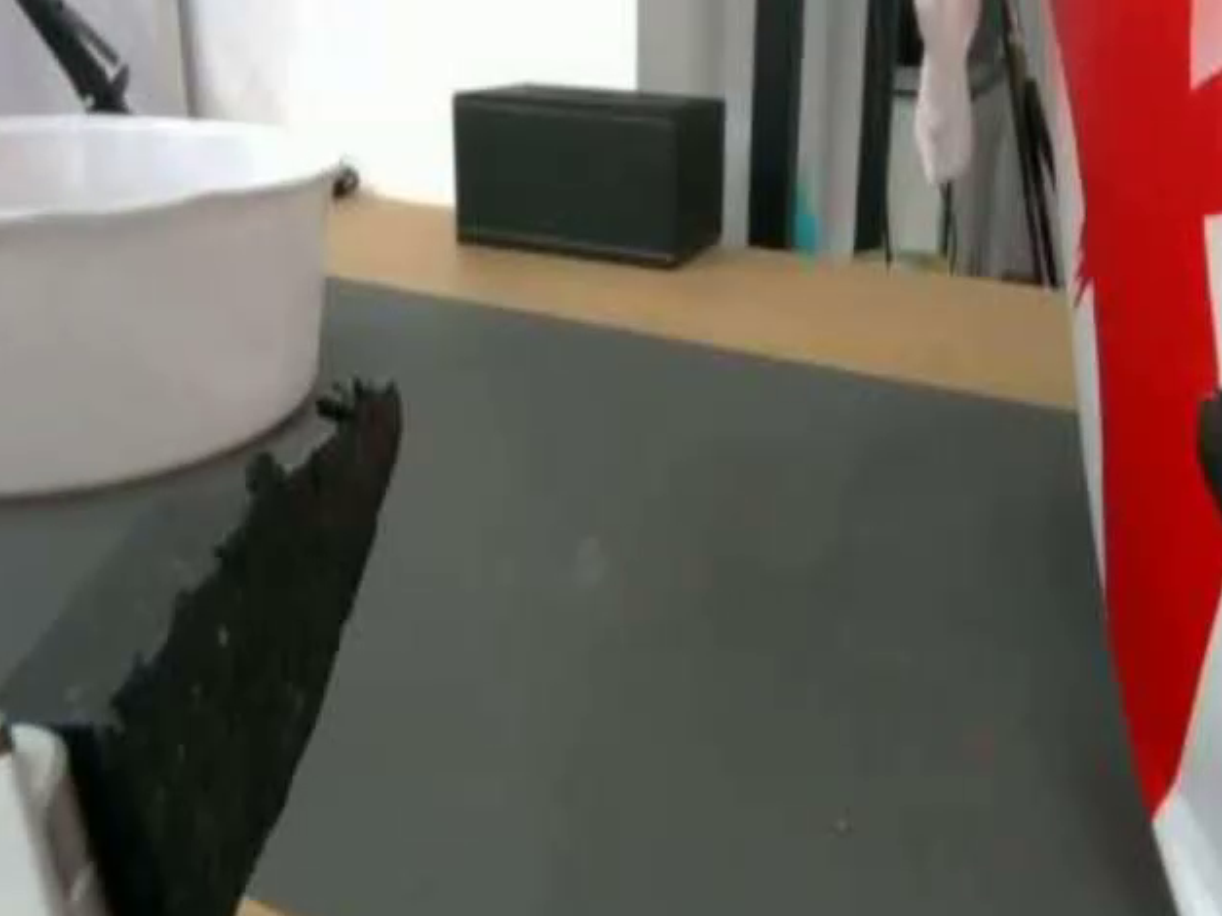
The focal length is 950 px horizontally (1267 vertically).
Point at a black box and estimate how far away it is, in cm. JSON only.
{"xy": [560, 170], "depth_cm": 77.0}
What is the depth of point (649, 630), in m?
0.337
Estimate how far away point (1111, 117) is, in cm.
22.0
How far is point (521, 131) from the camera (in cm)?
77.2
